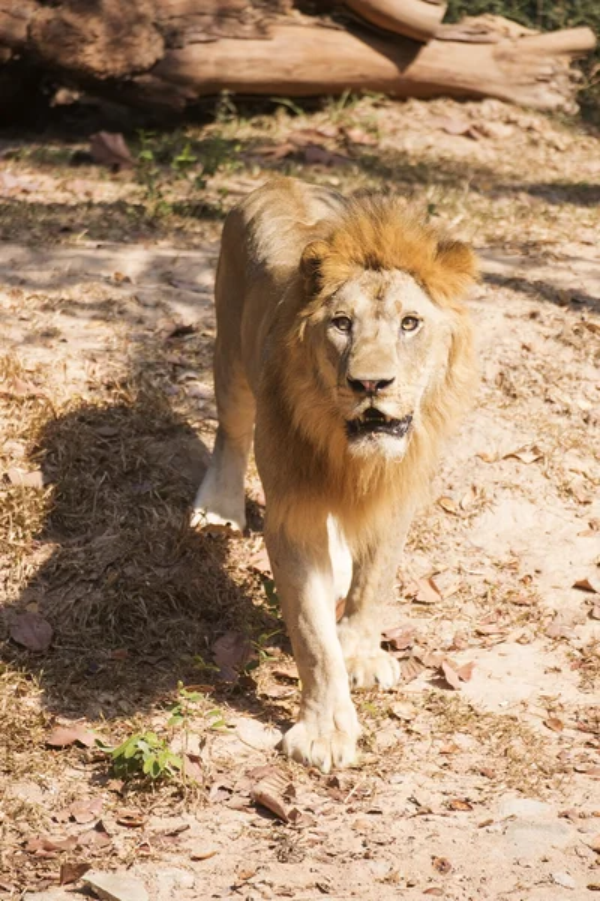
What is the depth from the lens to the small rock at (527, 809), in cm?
869.0
